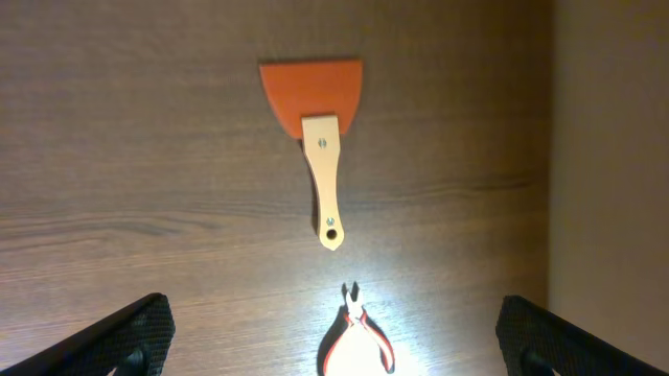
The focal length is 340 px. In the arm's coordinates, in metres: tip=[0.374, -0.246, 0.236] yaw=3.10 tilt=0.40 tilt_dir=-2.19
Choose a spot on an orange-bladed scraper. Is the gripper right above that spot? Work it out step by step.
Orange-bladed scraper: at (312, 89)
Going straight down, the gripper lands at: (276, 199)
Offset right in the image ≈ 0.035 m
Offset up in the image ≈ 0.107 m
Image right, in the arm's axes = (cos(yaw), sin(yaw)) = (cos(3.10), sin(3.10)) = (-0.999, 0.042)
Image up, in the arm's axes = (-sin(yaw), cos(yaw)) = (-0.042, -0.999)
Move = offset right × image right + offset up × image up = 0.035 × (-0.999, 0.042) + 0.107 × (-0.042, -0.999) = (-0.039, -0.105) m
Goal = tip + move = (0.374, -0.246) + (-0.039, -0.105) = (0.335, -0.351) m
Length of the move = √((-0.039)² + (-0.105)²) = 0.112 m
Lined up (within 0.02 m)? 0.112 ≥ 0.02, so no
